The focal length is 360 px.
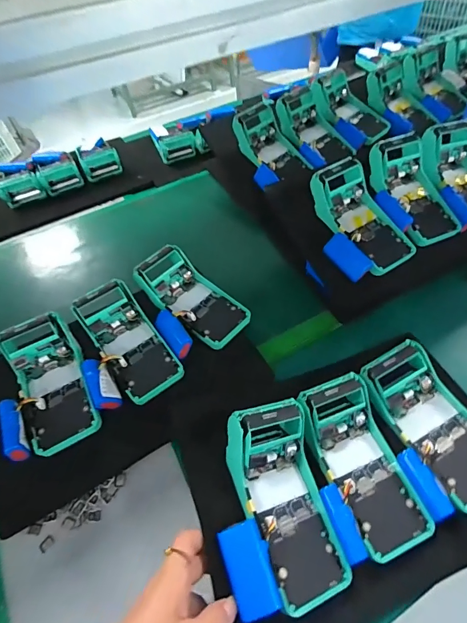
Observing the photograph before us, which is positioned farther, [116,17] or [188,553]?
[188,553]

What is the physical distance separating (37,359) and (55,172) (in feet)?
1.504

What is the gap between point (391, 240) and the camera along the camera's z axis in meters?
0.503

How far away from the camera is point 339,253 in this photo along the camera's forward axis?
19.29 inches

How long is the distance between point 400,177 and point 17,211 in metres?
0.756

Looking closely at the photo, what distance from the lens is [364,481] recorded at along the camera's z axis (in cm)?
36.9

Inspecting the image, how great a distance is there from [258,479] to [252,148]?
0.574m

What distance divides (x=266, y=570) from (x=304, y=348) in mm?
270

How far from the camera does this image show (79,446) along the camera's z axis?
439 mm

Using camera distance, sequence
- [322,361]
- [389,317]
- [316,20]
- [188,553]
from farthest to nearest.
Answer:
[389,317] > [322,361] > [188,553] > [316,20]

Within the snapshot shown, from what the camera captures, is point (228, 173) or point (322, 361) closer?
point (322, 361)

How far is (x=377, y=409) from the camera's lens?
39.0 centimetres

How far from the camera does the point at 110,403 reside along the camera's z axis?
44.5 cm

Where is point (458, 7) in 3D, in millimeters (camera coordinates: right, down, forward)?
(926, -1247, 1406)

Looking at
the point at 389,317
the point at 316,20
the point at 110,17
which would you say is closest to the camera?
the point at 110,17

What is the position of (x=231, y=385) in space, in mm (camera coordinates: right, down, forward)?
(-2, 97, 467)

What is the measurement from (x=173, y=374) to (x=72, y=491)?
0.167 metres

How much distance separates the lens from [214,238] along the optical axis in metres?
0.905

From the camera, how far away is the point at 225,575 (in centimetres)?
30.3

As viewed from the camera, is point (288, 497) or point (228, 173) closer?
point (288, 497)

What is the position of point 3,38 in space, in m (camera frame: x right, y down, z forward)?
(-0.120, -0.144, 0.201)

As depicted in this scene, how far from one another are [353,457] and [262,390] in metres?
0.138

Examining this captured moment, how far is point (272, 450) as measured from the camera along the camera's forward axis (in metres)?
0.364
